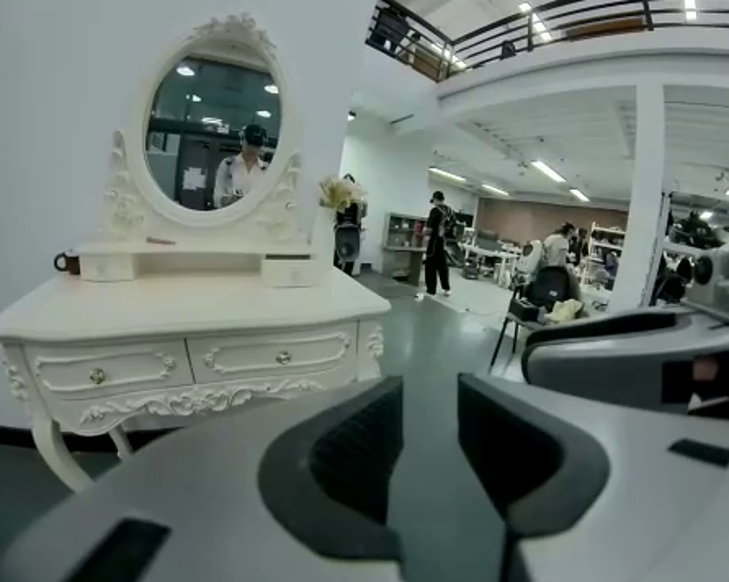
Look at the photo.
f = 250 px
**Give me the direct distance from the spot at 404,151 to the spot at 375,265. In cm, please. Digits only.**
197

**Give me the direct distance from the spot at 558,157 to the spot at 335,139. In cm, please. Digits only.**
430

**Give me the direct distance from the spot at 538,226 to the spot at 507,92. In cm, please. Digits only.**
318

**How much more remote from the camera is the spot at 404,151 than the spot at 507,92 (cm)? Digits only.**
189

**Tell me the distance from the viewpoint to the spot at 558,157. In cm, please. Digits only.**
297

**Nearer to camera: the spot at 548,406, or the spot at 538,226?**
spot at 548,406

